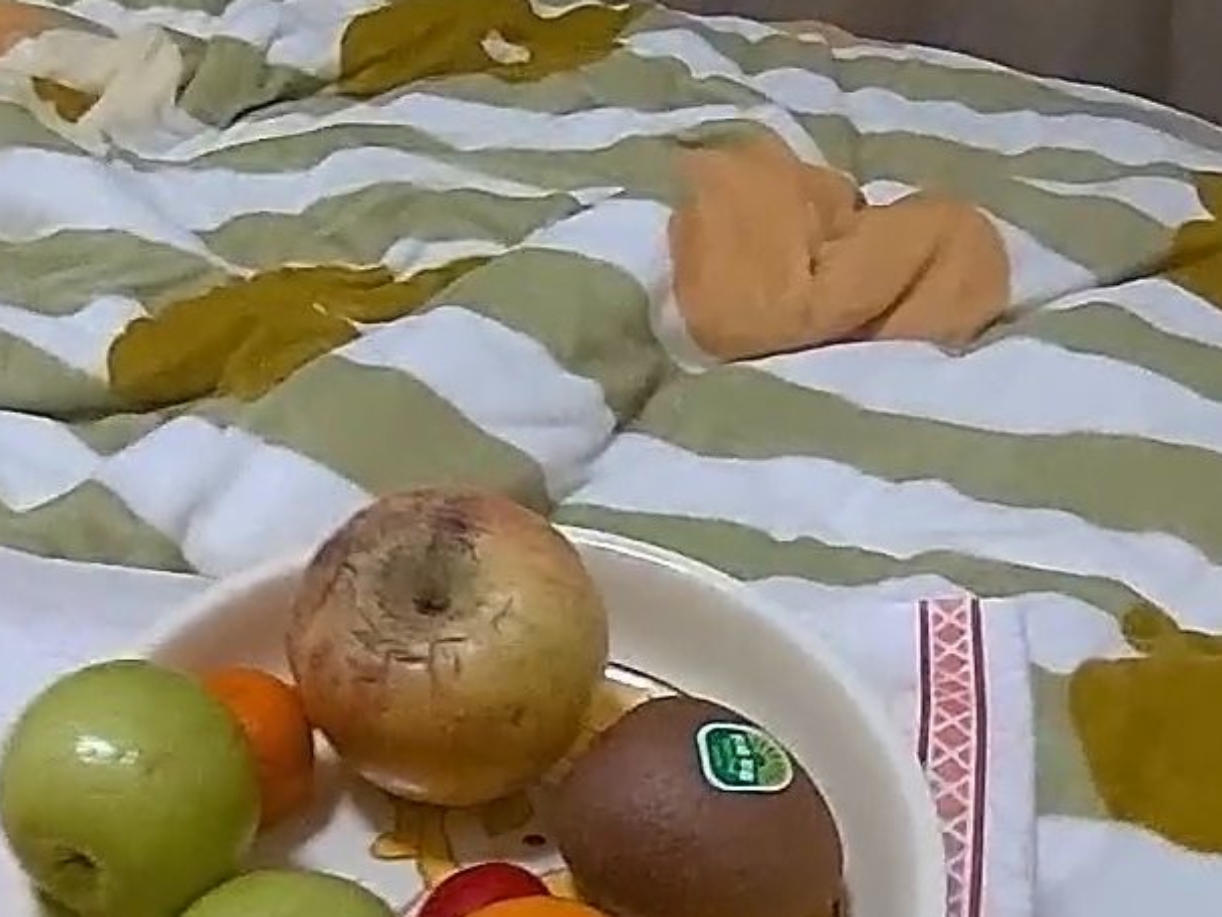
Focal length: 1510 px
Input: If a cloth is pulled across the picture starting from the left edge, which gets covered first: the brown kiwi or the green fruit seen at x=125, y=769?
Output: the green fruit
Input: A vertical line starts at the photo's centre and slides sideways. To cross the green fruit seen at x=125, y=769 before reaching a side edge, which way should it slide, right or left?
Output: left
